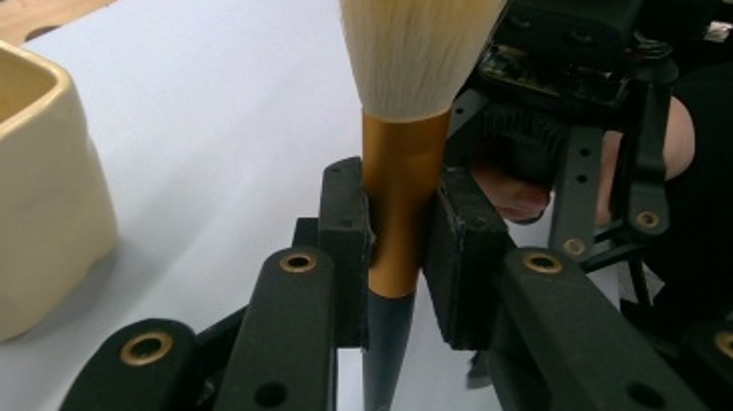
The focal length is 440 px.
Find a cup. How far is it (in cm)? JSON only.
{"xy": [17, 210], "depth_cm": 16.6}
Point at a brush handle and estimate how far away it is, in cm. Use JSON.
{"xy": [391, 311], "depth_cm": 10.9}
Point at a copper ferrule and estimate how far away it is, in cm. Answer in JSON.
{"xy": [403, 144], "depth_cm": 8.4}
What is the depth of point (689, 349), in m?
0.059
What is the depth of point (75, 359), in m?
0.207
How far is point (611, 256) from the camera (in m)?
0.126
